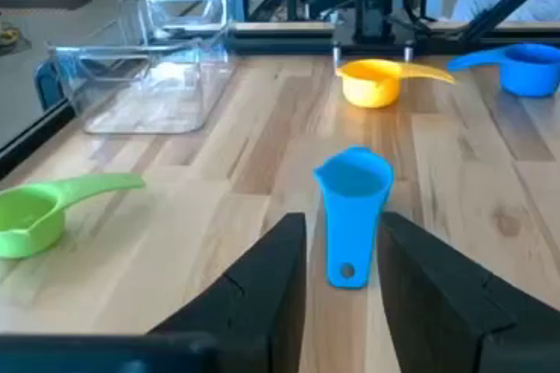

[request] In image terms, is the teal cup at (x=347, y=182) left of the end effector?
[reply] no
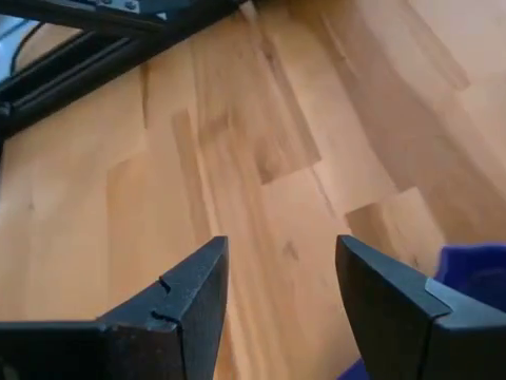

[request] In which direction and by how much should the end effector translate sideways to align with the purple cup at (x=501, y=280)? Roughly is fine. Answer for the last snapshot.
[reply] right: 4 in
